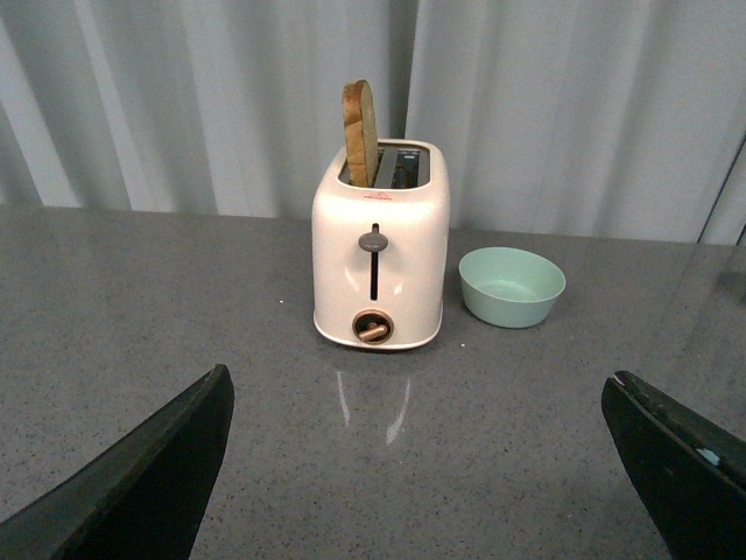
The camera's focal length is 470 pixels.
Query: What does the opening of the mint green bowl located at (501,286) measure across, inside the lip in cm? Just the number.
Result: 12.0
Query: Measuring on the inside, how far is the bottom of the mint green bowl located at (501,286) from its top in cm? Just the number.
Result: 4.2
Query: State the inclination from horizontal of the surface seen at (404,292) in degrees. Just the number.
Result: 89
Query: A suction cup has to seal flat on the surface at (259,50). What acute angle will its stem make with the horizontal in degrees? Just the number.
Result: 5
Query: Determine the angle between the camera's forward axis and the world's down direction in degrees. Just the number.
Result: 59
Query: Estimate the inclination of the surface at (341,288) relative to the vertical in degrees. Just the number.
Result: 1
